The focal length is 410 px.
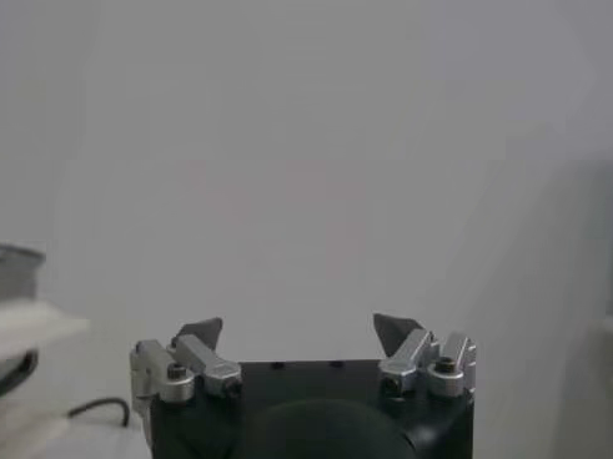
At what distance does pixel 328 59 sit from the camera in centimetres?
56.4

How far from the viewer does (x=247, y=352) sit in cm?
54.4

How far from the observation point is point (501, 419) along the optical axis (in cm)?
58.7

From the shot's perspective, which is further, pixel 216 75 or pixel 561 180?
pixel 561 180

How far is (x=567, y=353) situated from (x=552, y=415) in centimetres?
9.2

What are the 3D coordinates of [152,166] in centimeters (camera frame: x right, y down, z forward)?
(-20.4, -8.3, 53.7)

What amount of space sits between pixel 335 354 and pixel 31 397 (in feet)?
1.31

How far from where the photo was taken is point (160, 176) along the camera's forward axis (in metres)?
0.54

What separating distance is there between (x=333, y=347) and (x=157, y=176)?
0.33 meters

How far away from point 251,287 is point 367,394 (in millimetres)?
418

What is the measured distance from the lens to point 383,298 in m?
0.57

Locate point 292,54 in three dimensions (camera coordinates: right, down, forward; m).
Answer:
(-0.019, -0.236, 0.556)

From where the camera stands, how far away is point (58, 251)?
51.9 cm

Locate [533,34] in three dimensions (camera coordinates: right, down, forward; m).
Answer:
(0.326, -0.281, 0.606)

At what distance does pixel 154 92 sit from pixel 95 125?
8.8cm

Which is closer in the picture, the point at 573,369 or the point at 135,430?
the point at 135,430

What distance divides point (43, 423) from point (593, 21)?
2.640ft

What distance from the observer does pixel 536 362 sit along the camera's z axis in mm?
598

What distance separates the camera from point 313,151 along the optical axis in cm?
56.5

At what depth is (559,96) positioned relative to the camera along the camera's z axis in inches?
24.20
